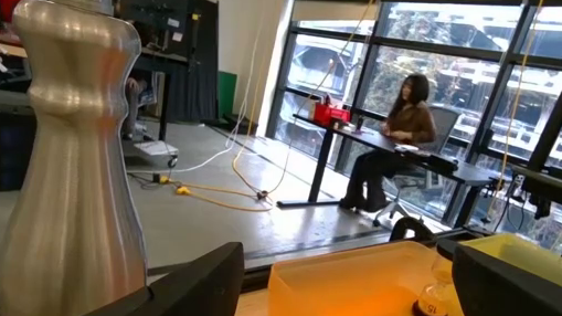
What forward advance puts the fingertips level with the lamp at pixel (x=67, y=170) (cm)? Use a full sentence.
Measured along the approach axis, the fingertips are short of the lamp at pixel (x=67, y=170) by 3.5 cm.
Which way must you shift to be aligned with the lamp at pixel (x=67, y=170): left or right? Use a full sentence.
To bring the tool in line with the lamp at pixel (x=67, y=170), nudge it left.
